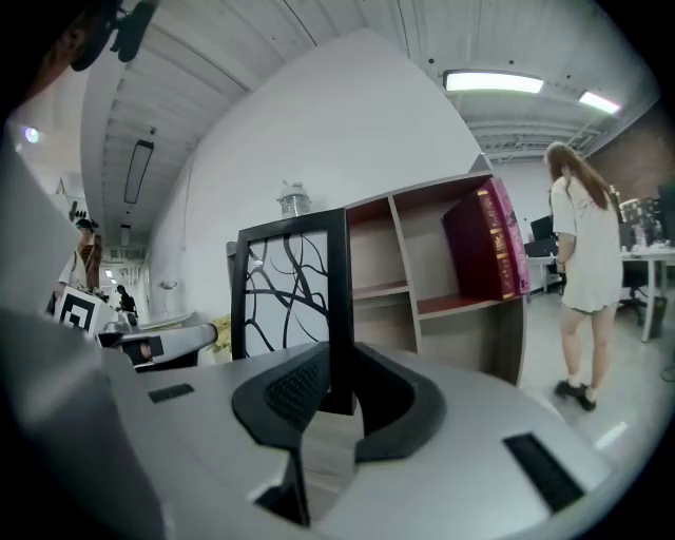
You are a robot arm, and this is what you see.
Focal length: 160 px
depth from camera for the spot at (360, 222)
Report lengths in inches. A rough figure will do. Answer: 19
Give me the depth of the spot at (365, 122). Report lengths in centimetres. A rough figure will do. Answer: 48
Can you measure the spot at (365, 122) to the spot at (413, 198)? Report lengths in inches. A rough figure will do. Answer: 16
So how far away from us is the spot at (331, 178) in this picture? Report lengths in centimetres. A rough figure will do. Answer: 53
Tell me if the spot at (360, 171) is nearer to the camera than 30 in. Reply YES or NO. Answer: YES
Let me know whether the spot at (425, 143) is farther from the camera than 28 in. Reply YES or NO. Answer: NO
